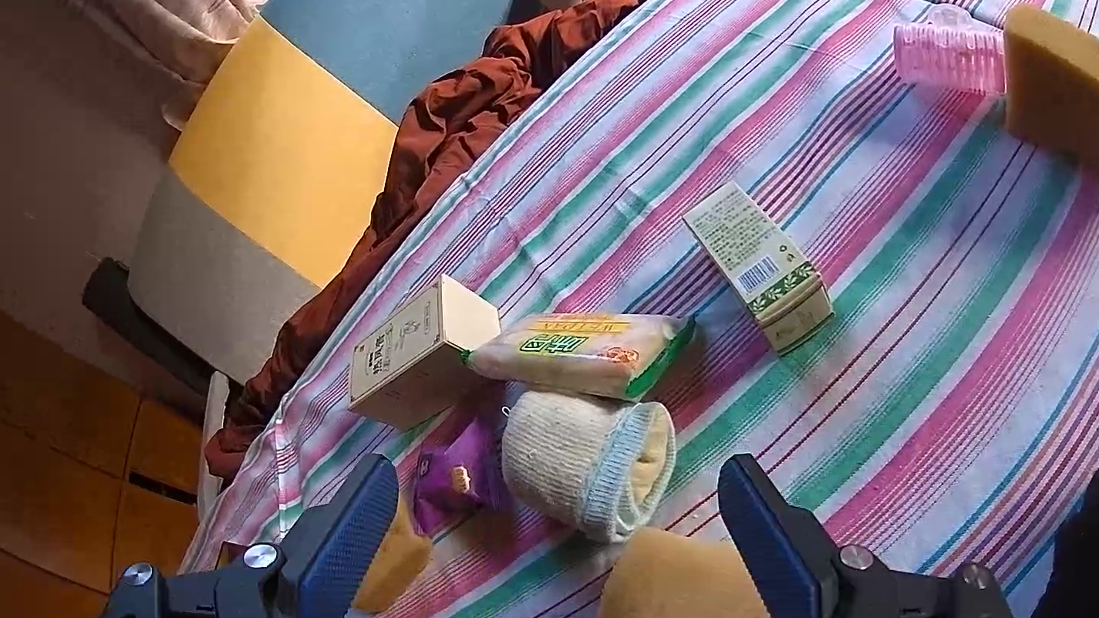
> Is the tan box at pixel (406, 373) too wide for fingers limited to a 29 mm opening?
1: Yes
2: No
1
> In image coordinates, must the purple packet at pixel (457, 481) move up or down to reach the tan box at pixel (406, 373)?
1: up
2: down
1
